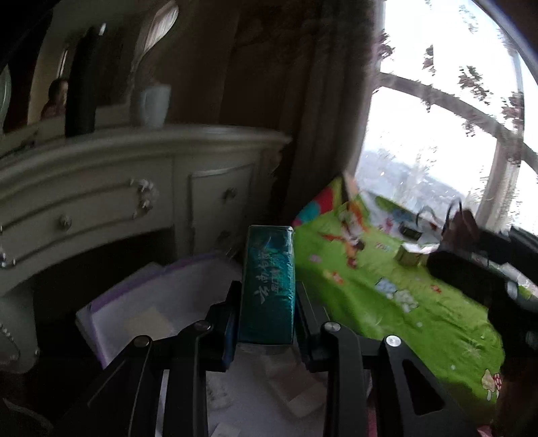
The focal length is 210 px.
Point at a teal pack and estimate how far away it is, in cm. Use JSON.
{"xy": [268, 286], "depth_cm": 10.0}
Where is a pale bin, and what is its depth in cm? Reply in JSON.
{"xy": [161, 303], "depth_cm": 29.7}
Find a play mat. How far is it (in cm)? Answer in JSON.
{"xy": [387, 296], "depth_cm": 31.6}
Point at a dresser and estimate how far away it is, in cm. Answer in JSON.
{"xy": [135, 188], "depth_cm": 31.5}
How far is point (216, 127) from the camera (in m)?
0.355
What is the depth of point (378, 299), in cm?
30.4
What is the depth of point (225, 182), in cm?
46.3
